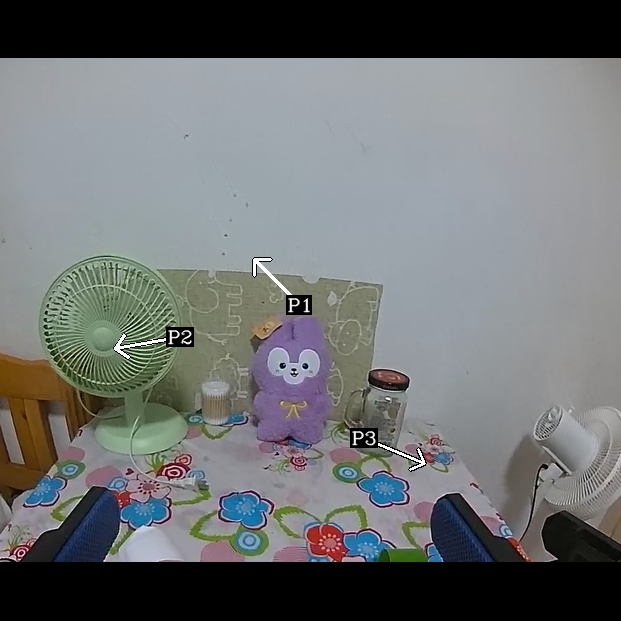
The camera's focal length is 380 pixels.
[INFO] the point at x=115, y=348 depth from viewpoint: 46.3 cm.
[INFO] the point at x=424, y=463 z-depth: 60.7 cm.
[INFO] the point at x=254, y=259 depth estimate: 68.4 cm.
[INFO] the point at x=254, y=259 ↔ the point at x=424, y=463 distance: 48.0 cm.
